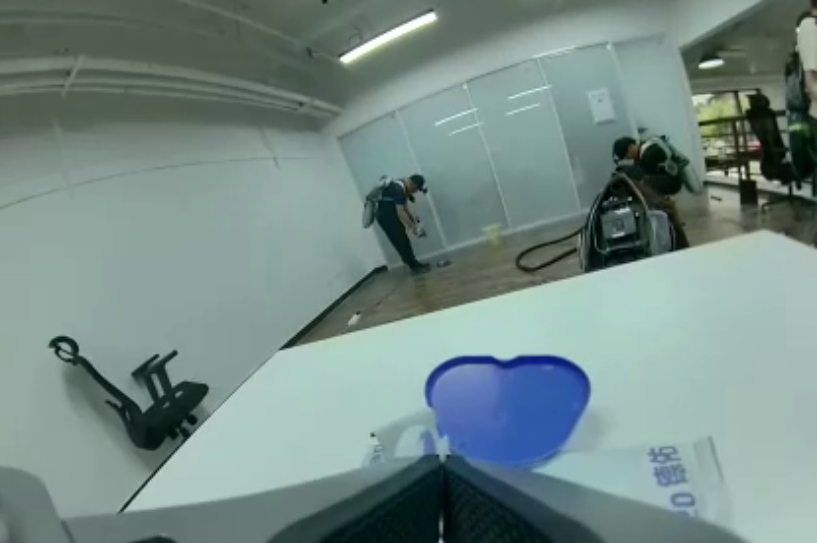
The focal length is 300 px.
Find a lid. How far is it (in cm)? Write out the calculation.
Position in the image: (508, 404)
Opposite edges: (432, 411), (583, 411)
Size in the image = 583 − 432 = 151 px
True size ≈ 9.7 cm
Distance = focal length × true size / size in the image = 300 × 9.7 / 151 = 19.3 cm
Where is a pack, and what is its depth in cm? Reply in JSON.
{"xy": [672, 479], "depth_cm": 11.2}
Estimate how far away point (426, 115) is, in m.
3.692
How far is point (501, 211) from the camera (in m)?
4.087
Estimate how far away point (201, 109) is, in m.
2.180
